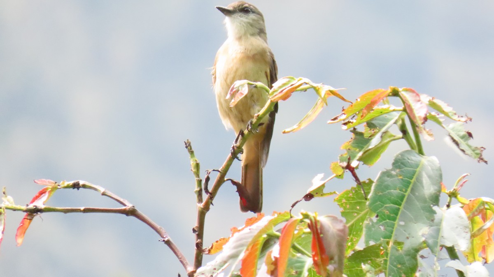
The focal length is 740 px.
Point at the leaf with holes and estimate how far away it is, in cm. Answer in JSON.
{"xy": [355, 212], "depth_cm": 61.4}
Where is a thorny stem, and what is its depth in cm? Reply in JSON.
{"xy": [120, 210], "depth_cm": 67.9}
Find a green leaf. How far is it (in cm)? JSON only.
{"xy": [240, 245], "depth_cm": 52.9}
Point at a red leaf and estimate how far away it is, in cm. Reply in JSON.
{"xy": [334, 241], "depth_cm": 48.3}
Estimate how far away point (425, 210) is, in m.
0.539
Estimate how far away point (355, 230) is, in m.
0.616
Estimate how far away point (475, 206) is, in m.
0.599
